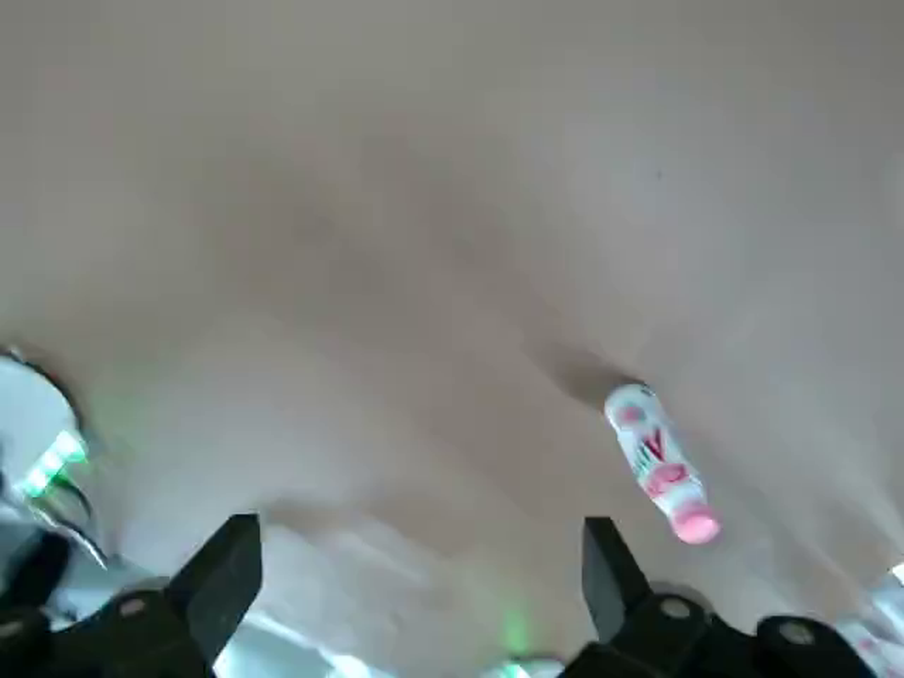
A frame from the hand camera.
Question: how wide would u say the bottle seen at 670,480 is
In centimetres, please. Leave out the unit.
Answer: 5.8

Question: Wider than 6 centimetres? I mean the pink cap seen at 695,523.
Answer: no

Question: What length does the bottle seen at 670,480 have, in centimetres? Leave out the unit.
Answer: 20.0

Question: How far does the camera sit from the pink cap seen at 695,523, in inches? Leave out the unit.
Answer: 21.6

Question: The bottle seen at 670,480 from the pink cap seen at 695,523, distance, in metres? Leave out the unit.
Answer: 0.047

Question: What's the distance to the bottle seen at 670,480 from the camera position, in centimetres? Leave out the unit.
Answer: 57.0

